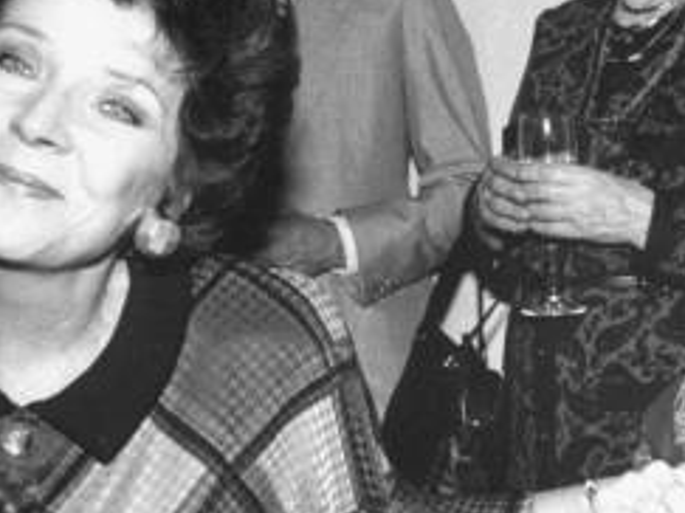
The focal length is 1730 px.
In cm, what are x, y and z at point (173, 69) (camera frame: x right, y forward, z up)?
(-17, 182, 19)

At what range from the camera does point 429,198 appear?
3.35m

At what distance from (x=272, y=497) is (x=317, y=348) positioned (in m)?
0.17

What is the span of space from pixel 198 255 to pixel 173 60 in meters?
0.25

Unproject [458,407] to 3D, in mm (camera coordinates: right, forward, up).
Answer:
(196, 2940, -257)

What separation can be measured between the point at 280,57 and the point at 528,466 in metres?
1.10

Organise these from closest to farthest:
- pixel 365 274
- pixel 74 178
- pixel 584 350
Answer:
pixel 74 178 → pixel 584 350 → pixel 365 274

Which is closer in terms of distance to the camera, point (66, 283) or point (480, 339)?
point (66, 283)

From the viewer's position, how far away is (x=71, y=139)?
5.71 feet

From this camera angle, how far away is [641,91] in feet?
9.24

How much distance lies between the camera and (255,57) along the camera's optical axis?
1.91 m

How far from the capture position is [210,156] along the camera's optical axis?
6.27 feet

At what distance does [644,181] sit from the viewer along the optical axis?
108 inches

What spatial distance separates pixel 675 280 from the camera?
2636 mm

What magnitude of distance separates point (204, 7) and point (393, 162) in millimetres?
1685

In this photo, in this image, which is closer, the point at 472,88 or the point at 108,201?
the point at 108,201

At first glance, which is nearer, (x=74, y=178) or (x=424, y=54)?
(x=74, y=178)

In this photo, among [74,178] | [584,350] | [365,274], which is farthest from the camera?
[365,274]

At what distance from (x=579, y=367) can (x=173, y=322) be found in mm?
999

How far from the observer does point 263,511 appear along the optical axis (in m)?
1.83

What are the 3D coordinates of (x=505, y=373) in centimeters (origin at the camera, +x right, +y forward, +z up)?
(28, 293, -20)

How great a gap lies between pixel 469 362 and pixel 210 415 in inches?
47.5

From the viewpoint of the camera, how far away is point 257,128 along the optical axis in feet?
6.36
